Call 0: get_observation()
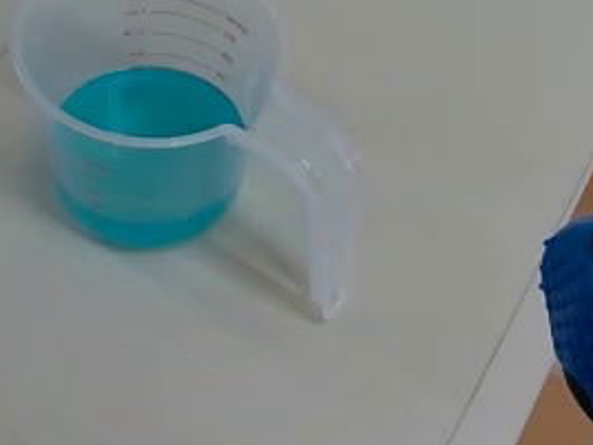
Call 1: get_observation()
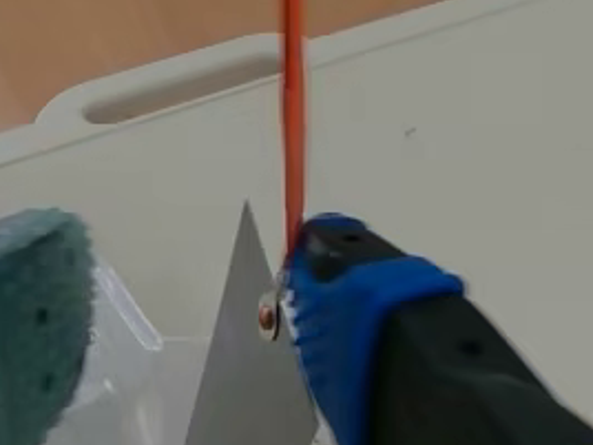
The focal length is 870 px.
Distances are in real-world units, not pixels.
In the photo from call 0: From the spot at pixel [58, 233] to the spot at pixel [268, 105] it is 4.3 inches.
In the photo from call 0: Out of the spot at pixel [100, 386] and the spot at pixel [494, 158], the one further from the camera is the spot at pixel [494, 158].
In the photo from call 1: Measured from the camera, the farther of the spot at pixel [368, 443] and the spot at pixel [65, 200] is the spot at pixel [65, 200].
